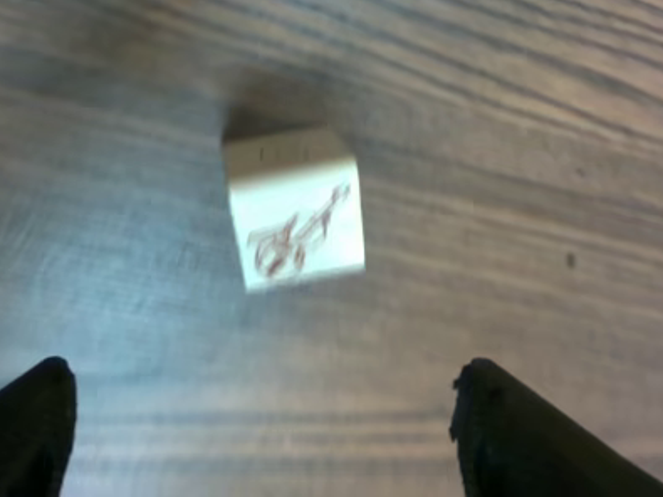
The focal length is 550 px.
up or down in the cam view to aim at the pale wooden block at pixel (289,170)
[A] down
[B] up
B
